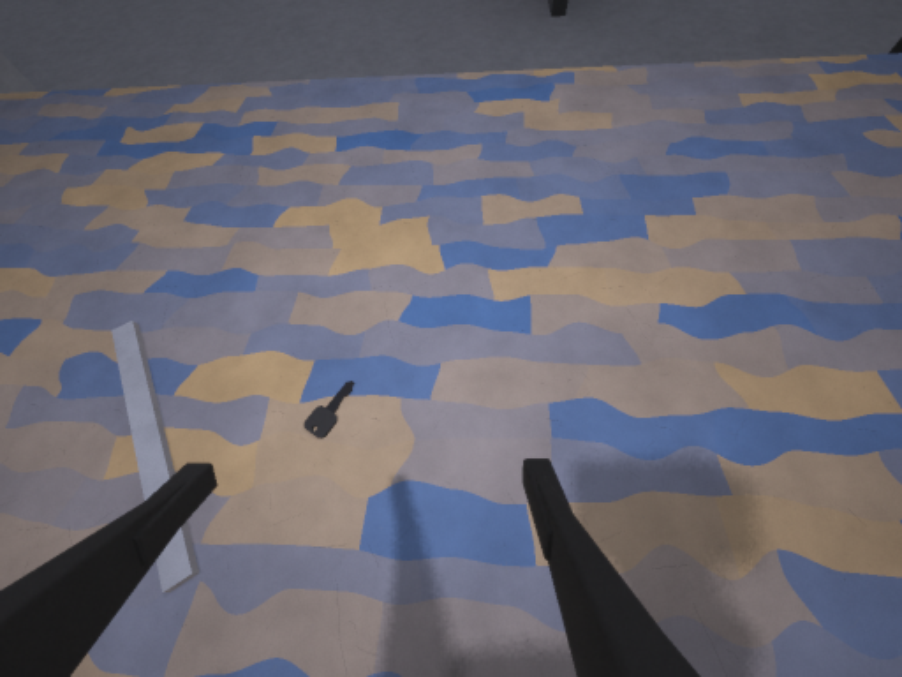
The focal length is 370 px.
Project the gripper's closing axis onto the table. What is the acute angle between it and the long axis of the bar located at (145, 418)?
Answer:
57°
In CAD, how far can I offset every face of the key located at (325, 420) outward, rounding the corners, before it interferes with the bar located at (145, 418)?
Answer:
86 millimeters
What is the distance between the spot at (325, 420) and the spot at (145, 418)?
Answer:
129 millimeters
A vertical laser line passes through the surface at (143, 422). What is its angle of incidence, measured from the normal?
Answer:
0°
